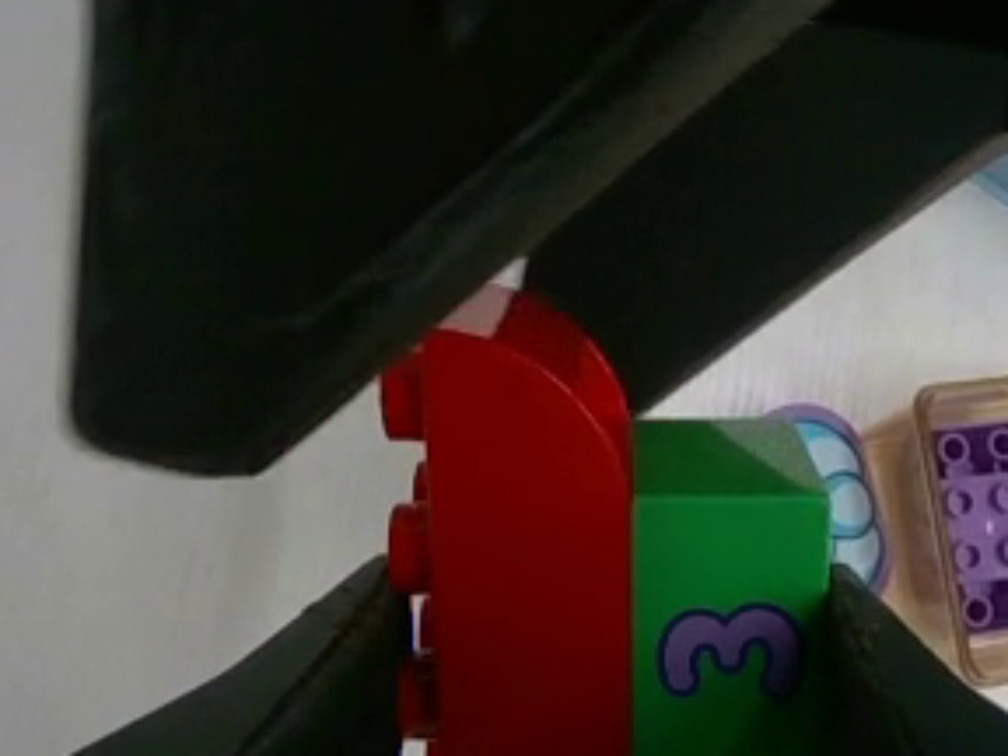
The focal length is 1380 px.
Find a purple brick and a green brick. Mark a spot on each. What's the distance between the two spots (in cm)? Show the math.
Purple brick: pixel (985, 477), depth ≈ 41.1 cm
Green brick: pixel (733, 512), depth ≈ 12.8 cm
Gap across the image ≈ 8.9 cm
Depth gap = 41.1 − 12.8 = 28.3 cm
Straight-line distance = √(gap across the image² + depth gap²) = √(8.9² + 28.3²) = 29.7 cm
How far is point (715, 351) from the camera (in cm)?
16.3
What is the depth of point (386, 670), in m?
0.130
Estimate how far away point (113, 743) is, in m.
0.096
